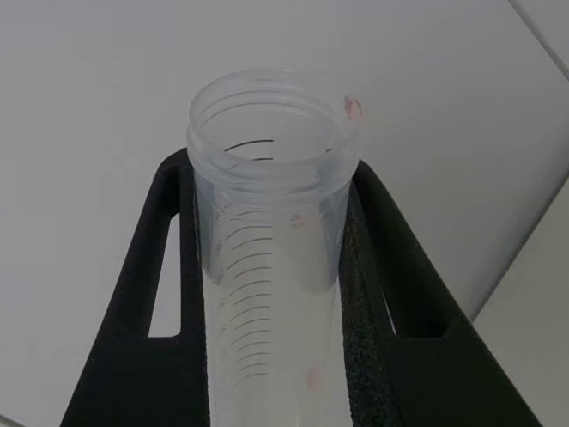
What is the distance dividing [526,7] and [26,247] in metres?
0.36

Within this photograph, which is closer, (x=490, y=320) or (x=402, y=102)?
(x=402, y=102)

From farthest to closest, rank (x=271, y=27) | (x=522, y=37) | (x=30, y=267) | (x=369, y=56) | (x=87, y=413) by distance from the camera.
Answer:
(x=522, y=37)
(x=369, y=56)
(x=271, y=27)
(x=30, y=267)
(x=87, y=413)

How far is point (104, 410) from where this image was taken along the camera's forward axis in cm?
6.7

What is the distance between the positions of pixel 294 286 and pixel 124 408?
0.06 metres

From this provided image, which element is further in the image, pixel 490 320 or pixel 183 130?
pixel 490 320

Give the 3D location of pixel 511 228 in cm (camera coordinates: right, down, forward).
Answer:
(17.1, 1.1, 44.6)

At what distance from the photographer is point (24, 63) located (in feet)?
0.84

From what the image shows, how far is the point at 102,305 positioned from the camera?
0.30 m

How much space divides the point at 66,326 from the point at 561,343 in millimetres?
313

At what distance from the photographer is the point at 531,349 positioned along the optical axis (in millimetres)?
401

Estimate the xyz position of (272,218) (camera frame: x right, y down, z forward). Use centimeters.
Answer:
(-0.3, 0.1, 10.9)

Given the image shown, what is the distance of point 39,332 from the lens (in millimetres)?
283

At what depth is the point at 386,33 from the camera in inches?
13.82

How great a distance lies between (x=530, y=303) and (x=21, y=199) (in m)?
0.35

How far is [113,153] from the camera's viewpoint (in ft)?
0.93

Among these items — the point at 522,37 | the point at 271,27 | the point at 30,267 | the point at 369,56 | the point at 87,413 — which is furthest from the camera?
the point at 522,37

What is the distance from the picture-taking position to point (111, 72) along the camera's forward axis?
0.907ft

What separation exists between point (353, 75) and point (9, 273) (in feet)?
0.75

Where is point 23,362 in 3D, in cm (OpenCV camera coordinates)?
(-13.8, 7.9, 28.2)

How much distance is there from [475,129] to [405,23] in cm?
9.5

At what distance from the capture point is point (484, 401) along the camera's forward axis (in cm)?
7.2
